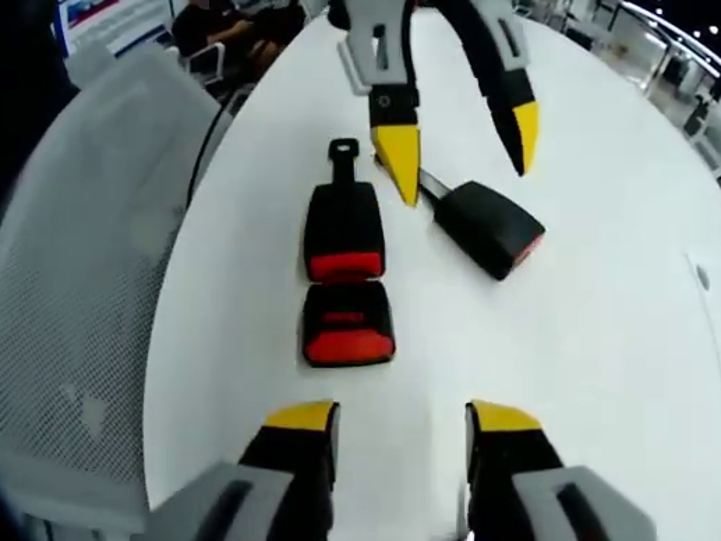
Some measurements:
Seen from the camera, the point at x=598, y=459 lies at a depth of 0.123 m.
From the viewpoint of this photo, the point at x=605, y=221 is 0.227 m away.
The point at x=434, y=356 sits 0.170 m from the camera.
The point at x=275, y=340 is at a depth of 0.175 m.
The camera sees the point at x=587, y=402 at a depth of 0.146 m.
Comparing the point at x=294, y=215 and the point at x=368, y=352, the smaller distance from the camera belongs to the point at x=368, y=352.
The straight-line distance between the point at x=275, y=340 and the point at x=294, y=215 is 0.099 m.
